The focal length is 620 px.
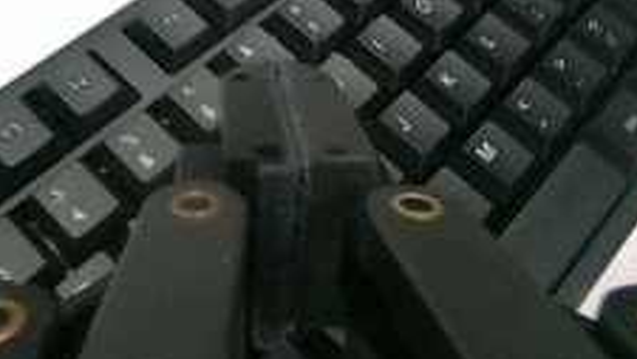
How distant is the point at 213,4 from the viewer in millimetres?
154

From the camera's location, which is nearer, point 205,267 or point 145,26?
point 205,267

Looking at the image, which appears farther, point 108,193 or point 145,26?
point 145,26

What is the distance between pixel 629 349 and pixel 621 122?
0.115 m

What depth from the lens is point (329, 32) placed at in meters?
0.157

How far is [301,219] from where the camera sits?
0.282 feet

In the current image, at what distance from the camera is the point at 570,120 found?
165mm

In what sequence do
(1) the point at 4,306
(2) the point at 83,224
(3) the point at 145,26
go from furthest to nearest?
(3) the point at 145,26 → (2) the point at 83,224 → (1) the point at 4,306

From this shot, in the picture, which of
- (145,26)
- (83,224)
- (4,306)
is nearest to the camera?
(4,306)

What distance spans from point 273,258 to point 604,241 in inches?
3.92

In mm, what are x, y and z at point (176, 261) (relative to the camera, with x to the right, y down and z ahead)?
(-16, 9, 68)

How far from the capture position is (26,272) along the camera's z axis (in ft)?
0.373

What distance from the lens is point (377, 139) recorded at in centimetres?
14.7

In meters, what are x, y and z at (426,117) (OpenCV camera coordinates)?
(0.025, -0.015, 0.152)

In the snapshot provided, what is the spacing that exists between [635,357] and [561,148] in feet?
0.349

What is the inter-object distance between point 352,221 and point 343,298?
0.040 feet

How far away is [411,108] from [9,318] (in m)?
0.110

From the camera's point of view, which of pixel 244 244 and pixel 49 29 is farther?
pixel 49 29

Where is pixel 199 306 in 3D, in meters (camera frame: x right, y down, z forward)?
(-0.012, 0.013, 0.061)

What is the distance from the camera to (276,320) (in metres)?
0.090

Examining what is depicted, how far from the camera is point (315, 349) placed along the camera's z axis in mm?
124

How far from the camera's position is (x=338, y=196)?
86mm
